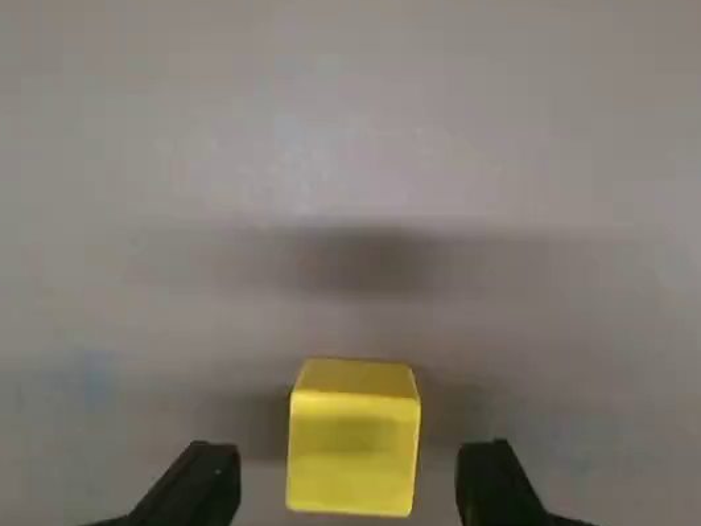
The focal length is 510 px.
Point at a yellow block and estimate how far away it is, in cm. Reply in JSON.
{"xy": [355, 411], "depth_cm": 19.1}
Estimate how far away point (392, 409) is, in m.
0.192
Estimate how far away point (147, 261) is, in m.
0.229
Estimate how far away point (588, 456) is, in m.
0.250
